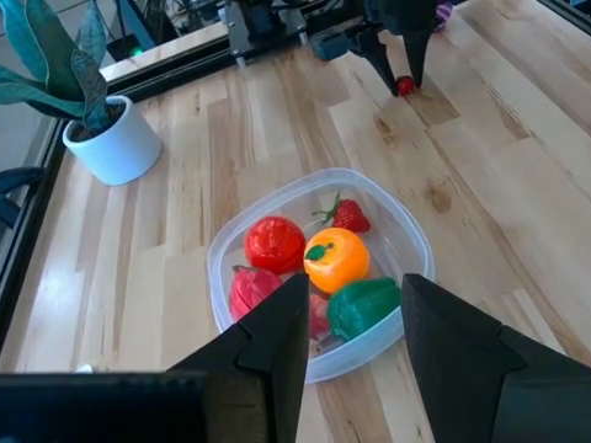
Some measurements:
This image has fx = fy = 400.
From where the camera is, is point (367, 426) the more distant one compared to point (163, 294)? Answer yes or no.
No.
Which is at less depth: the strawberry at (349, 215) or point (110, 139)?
The strawberry at (349, 215).
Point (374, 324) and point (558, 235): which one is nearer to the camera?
Point (374, 324).
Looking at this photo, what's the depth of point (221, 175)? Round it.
50 centimetres.
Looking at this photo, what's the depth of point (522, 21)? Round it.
49 centimetres.
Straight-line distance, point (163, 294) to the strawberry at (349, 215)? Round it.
20 centimetres.
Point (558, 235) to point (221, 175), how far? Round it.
36 centimetres.
